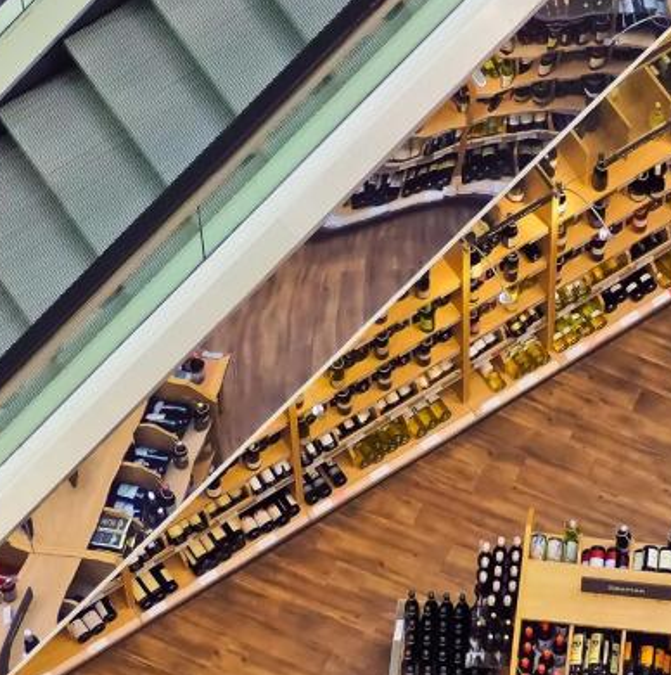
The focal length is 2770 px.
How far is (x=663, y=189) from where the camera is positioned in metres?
15.1

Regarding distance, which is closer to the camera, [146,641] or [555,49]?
[555,49]

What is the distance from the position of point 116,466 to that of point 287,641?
2.72 meters

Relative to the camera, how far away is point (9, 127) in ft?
40.0

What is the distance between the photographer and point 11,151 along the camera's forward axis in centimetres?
1236

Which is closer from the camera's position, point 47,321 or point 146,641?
point 47,321

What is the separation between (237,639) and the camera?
15.1 m

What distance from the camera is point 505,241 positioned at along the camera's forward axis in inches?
580

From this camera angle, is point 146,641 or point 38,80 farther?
point 146,641

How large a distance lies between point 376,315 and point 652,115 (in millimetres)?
2713

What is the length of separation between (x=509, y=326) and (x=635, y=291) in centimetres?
80

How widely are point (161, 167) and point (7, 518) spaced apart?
166 cm

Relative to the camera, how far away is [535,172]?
14.5 meters

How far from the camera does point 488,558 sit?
47.0 feet

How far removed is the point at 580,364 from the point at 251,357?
12.0ft

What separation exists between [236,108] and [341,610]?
405cm

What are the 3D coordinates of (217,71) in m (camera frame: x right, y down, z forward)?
(-0.51, -1.15, 12.01)

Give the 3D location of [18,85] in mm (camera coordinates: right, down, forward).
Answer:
(-1397, -1108, 12224)

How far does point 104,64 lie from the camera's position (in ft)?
39.8

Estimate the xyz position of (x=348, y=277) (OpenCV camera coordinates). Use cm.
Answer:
(6, -27, 1243)

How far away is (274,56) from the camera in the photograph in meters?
12.0
